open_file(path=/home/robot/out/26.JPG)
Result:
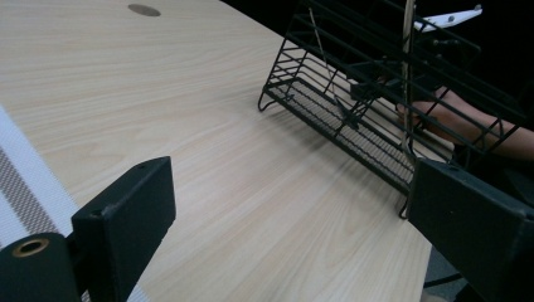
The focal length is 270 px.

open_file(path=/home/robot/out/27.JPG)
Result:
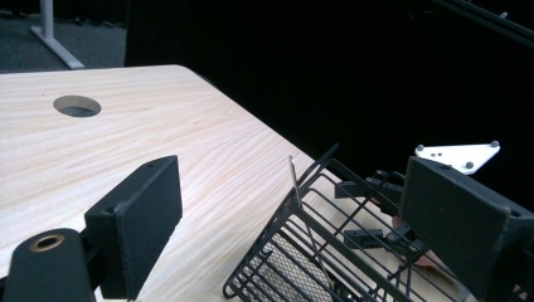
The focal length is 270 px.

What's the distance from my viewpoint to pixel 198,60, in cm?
About 158.3 centimeters.
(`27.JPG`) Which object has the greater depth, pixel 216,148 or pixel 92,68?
Pixel 92,68.
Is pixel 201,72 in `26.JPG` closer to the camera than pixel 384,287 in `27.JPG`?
No.
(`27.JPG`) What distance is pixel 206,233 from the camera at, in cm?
About 27.2 centimeters.
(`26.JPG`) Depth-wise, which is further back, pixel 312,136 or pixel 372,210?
Pixel 312,136.
